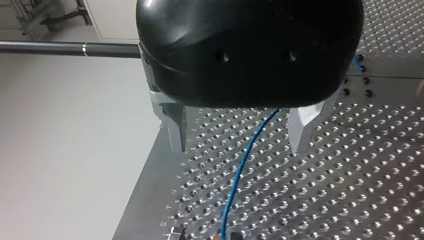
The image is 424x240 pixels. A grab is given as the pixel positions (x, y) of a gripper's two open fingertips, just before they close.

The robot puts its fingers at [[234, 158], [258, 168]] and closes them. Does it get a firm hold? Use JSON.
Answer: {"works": true}

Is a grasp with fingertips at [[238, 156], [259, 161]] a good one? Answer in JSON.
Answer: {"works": true}

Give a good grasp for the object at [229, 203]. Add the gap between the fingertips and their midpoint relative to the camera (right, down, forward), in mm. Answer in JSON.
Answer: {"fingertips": [[237, 155], [260, 162]], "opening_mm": 29, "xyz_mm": [41, 39, 363]}

